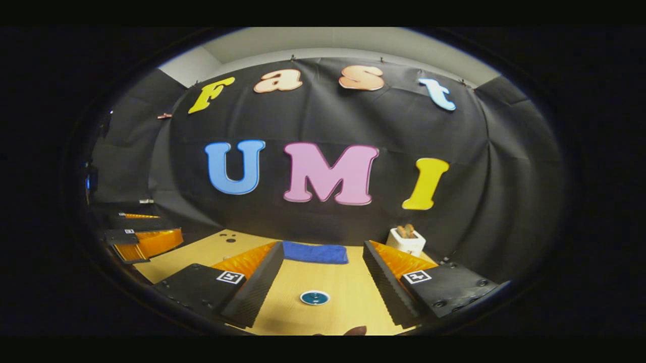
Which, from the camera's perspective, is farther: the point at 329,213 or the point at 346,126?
the point at 329,213

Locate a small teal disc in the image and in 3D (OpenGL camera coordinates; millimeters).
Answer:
(315,297), at (-25, -366, -359)

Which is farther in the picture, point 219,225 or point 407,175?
point 219,225

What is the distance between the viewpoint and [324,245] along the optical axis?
688 mm

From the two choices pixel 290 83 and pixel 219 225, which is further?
pixel 219 225

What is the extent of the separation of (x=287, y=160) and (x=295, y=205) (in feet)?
0.707

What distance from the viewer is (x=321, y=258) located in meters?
0.633

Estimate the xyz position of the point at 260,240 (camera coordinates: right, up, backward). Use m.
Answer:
(-0.349, -0.298, -0.761)

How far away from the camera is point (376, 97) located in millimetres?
480

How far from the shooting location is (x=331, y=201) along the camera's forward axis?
2.027ft

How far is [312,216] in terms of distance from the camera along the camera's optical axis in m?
0.643

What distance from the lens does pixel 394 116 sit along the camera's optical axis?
0.494 m

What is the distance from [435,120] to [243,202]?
102.4 cm

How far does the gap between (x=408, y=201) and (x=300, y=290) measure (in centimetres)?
58.4

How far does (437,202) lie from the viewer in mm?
555

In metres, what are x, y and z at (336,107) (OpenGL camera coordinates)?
(0.052, 0.393, -0.518)

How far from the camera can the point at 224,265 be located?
0.081m

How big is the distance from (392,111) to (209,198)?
39.19 inches
